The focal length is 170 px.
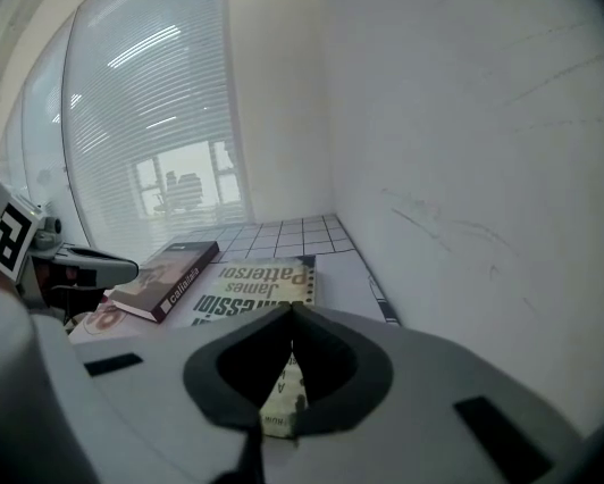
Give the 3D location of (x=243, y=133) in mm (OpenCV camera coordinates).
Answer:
(-176, -326, 439)

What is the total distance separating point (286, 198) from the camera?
532 millimetres

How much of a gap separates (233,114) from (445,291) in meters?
0.62

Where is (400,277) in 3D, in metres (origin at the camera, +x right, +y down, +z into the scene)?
(0.130, 0.049, 0.213)

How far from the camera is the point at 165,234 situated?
607 millimetres

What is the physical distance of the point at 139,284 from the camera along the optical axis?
265mm

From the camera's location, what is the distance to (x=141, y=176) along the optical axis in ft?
1.61

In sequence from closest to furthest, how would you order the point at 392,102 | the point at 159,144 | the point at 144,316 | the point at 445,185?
1. the point at 445,185
2. the point at 392,102
3. the point at 144,316
4. the point at 159,144

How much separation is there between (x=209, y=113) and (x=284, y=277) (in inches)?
22.10

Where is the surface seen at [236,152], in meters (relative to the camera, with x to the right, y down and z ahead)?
(-0.202, -0.275, 0.466)

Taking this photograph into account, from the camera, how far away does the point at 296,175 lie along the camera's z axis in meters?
0.50

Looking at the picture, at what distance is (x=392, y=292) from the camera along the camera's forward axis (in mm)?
235

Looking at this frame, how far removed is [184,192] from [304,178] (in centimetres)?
44.8

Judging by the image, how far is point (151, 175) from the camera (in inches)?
19.44

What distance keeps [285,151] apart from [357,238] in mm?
327

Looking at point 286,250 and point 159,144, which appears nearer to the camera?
point 286,250

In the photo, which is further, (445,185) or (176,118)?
(176,118)

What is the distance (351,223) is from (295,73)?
463 mm

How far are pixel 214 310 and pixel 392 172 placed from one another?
0.30m

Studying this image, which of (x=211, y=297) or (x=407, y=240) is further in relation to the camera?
(x=211, y=297)

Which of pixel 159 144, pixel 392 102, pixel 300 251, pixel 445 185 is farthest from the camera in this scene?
pixel 159 144

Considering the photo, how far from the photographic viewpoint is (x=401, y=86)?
12.8 cm

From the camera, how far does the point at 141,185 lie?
0.51 m
